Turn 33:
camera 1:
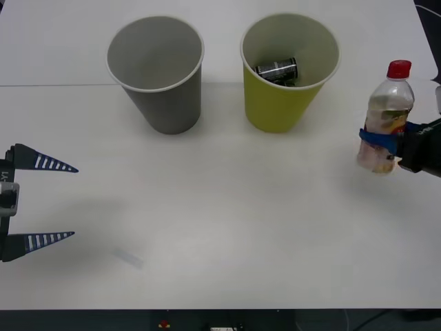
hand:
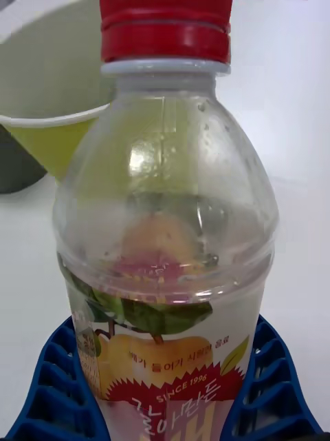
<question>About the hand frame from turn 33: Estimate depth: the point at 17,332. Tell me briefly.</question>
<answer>Roughly 34.1 cm.</answer>
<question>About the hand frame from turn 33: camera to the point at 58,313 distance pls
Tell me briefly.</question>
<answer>That's 34.6 cm.</answer>
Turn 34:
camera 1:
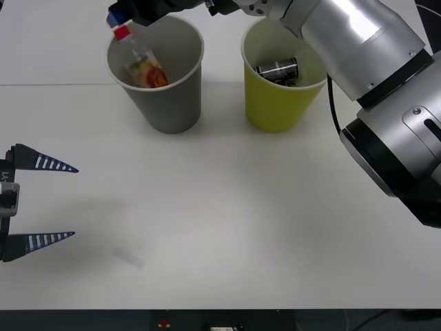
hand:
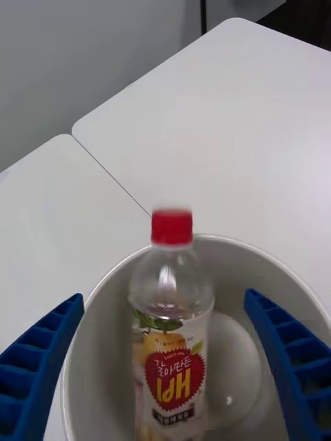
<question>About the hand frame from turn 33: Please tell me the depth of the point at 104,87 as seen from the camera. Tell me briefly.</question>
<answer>Depth: 35.7 cm.</answer>
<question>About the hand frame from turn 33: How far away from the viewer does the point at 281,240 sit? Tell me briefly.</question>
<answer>The depth is 34.1 cm.</answer>
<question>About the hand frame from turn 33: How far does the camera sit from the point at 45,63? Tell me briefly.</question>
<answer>30.3 cm or so.</answer>
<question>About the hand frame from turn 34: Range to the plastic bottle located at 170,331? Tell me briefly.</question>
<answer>Its depth is about 20.0 cm.</answer>
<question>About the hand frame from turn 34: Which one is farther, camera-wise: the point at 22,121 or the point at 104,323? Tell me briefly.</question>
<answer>The point at 22,121 is farther.</answer>
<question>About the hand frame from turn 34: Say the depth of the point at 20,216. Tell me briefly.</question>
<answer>Looks like 56.9 cm.</answer>
